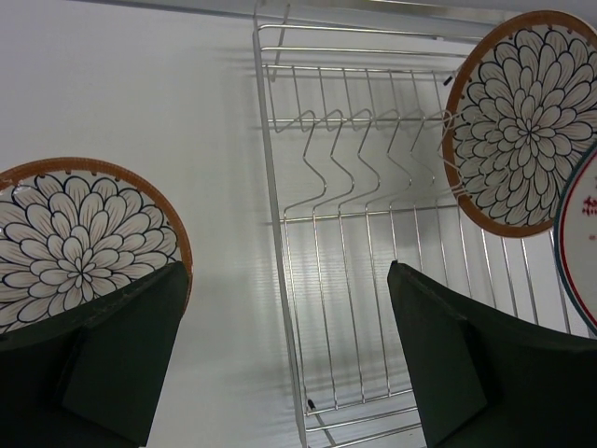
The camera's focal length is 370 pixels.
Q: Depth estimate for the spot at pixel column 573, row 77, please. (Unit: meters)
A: around 0.299 m
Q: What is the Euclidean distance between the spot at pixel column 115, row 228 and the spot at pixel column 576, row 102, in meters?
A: around 0.422 m
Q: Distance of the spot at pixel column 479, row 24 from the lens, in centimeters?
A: around 50.7 cm
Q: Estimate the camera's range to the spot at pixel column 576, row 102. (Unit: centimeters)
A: around 30.2 cm
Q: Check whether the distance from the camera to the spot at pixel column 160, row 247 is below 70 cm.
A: yes
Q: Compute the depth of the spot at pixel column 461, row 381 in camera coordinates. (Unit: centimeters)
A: around 8.3 cm
